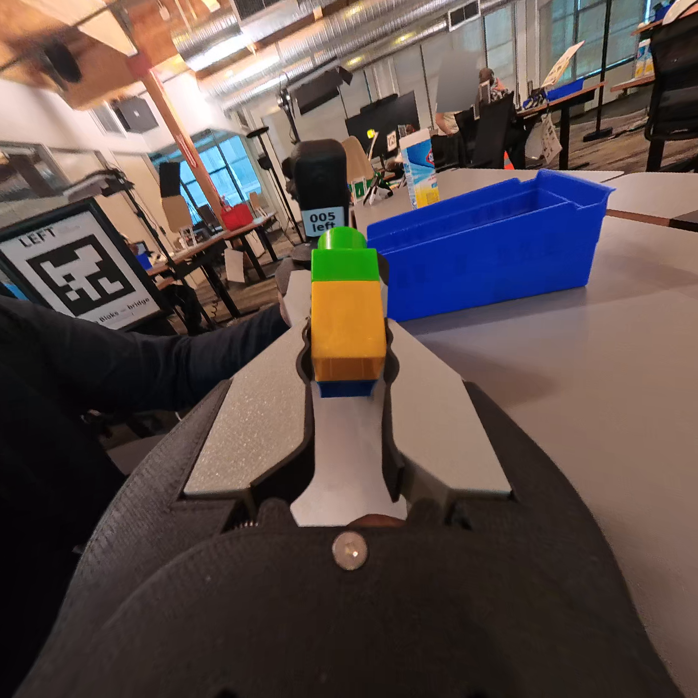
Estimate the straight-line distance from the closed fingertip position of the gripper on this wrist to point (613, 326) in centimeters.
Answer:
27.7

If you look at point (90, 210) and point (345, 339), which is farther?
point (90, 210)

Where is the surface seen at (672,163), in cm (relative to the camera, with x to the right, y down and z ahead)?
(285.3, -163.6, 258.7)

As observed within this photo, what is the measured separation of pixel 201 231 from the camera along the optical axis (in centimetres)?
276.4

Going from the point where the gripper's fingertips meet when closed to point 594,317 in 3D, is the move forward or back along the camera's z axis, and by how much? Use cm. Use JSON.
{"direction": "forward", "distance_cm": 13.8}

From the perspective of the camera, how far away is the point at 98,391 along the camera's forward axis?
0.40 m

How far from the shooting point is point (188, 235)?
2.46 m

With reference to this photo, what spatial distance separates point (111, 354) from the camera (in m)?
0.40

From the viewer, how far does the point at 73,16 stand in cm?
293.1

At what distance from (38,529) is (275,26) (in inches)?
204.68

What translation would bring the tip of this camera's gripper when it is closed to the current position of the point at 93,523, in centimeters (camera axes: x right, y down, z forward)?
(-28.8, 21.1, 17.8)

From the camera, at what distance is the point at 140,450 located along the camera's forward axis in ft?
1.89

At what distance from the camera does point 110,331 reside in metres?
0.42

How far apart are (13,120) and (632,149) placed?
7.12m

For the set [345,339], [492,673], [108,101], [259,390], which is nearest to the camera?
[492,673]

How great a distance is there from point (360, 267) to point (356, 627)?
121 mm

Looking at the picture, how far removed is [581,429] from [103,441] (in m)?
2.55

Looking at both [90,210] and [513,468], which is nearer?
[513,468]

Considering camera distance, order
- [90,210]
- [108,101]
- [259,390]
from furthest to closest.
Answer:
[108,101]
[90,210]
[259,390]

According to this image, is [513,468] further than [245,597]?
Yes

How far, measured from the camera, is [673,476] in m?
0.17

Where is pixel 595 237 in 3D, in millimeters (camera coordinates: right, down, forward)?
(254, -115, 302)

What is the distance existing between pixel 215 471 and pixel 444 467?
52 mm

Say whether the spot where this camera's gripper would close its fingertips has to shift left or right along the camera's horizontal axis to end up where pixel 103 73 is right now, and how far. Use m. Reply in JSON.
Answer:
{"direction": "left", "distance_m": 3.137}

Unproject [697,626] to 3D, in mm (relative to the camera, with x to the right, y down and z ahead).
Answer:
(144, 115, 121)

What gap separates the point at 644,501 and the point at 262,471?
21.2 cm

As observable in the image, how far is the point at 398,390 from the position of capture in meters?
0.09
